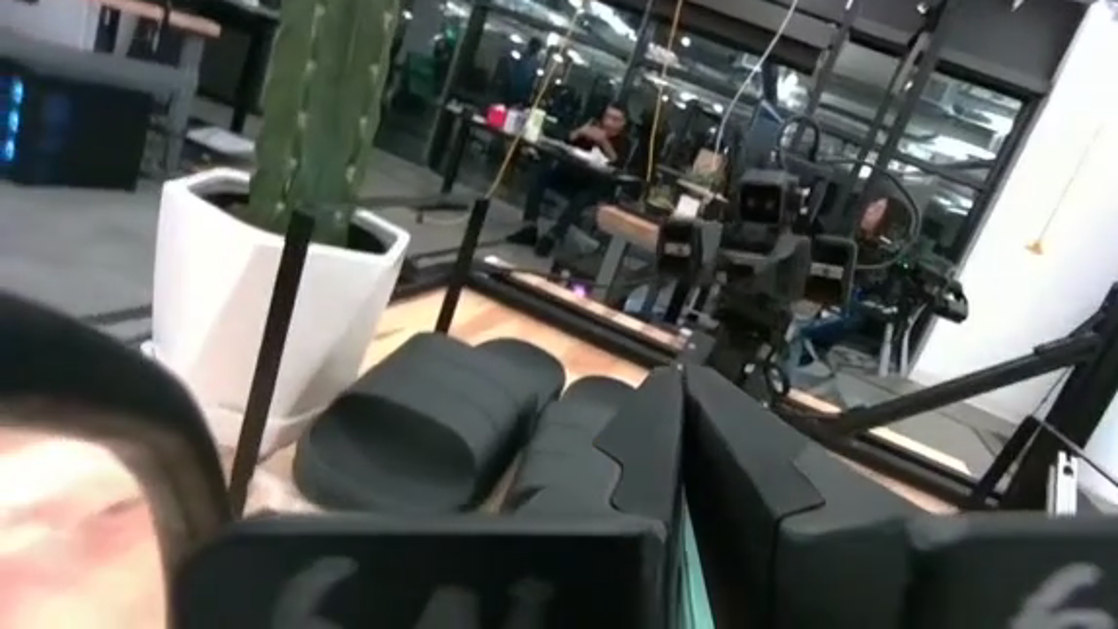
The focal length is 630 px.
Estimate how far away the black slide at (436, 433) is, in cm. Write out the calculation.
Physical size ≈ 9.2 cm
Edges: (373, 370), (491, 488)
Size in pixels = √((491 - 373)² + (488 - 370)²) = 167 px
Distance = focal length × physical size / size in pixels = 630 × 9.2 / 167 = 34.7 cm
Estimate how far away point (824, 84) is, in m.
5.02
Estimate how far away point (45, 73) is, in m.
2.75
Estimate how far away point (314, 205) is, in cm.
38.9
